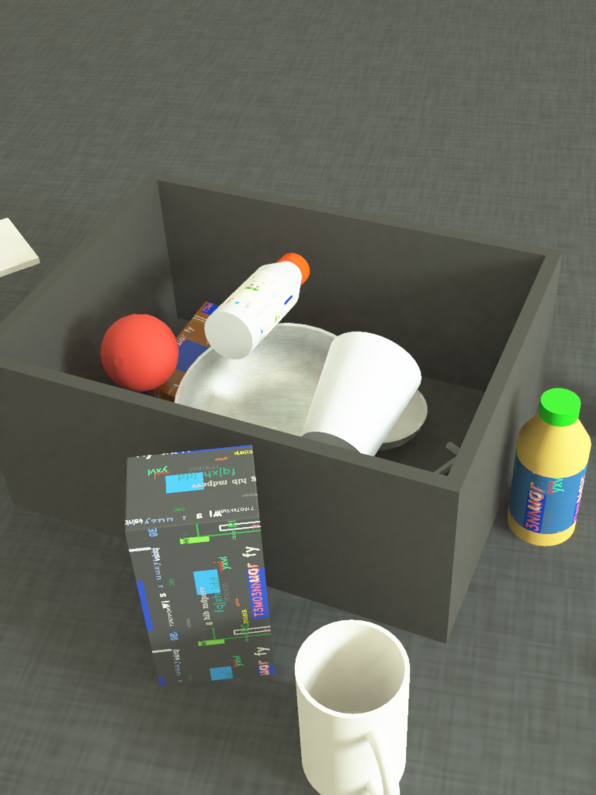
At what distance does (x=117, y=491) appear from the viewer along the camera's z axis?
87.1cm

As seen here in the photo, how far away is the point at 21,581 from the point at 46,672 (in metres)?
0.096

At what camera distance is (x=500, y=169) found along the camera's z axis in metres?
1.343

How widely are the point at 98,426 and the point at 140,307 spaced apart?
257 mm

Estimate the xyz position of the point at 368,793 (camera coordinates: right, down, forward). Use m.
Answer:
(0.047, 0.267, 0.720)

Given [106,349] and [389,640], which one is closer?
[389,640]

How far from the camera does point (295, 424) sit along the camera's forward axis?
3.021ft

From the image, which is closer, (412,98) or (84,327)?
(84,327)

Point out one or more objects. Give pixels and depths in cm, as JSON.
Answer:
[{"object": "cup", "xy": [361, 392], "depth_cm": 79.4}, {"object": "bottle", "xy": [549, 471], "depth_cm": 83.3}]

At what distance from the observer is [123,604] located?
0.864 metres

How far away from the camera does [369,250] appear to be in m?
0.979

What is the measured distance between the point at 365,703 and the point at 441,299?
38.5 cm

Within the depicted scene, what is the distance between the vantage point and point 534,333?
0.867 m

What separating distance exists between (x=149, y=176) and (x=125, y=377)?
234 millimetres

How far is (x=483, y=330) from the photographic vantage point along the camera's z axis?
38.76 inches

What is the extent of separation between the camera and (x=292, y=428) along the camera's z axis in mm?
918

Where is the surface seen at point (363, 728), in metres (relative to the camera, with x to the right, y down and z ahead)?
(0.041, 0.206, 0.664)

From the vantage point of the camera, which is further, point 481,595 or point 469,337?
point 469,337
